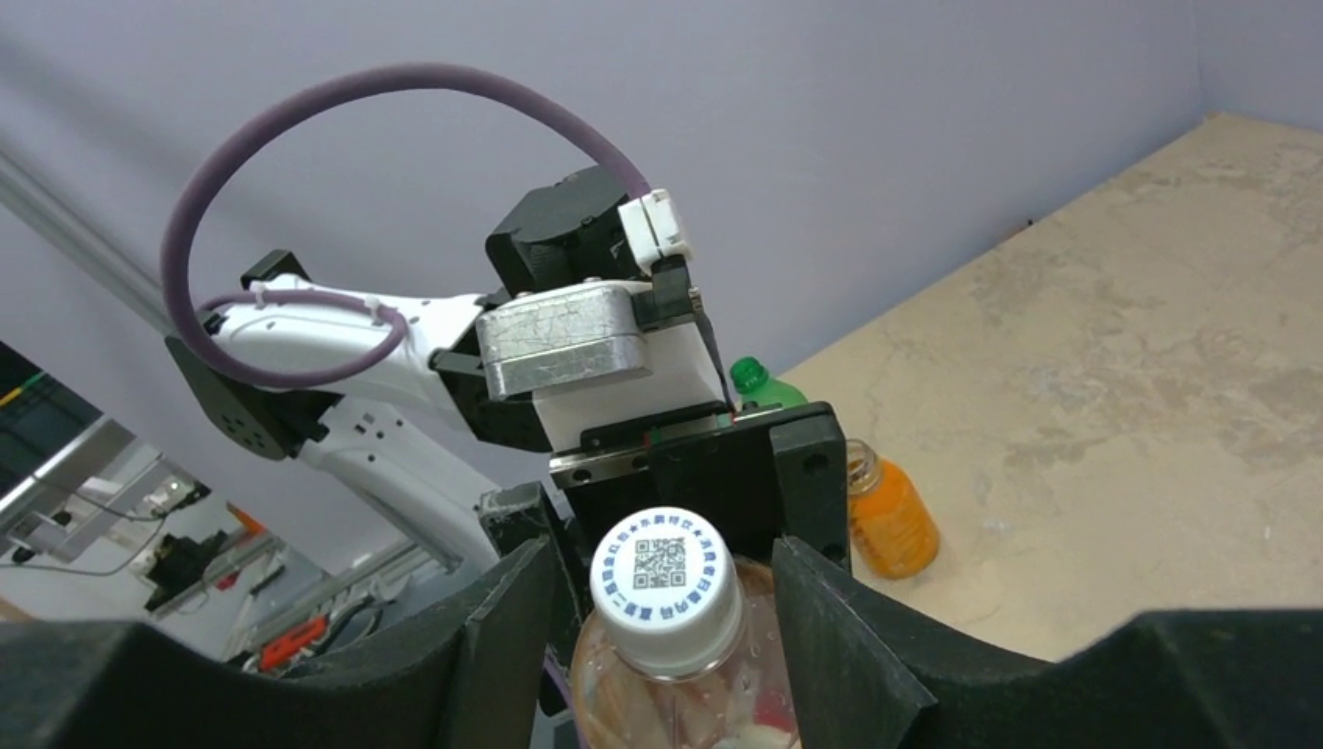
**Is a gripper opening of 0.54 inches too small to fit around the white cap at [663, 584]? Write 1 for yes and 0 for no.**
1

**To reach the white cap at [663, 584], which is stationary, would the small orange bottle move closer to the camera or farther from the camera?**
Closer

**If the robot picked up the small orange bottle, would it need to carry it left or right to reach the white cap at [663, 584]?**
Left

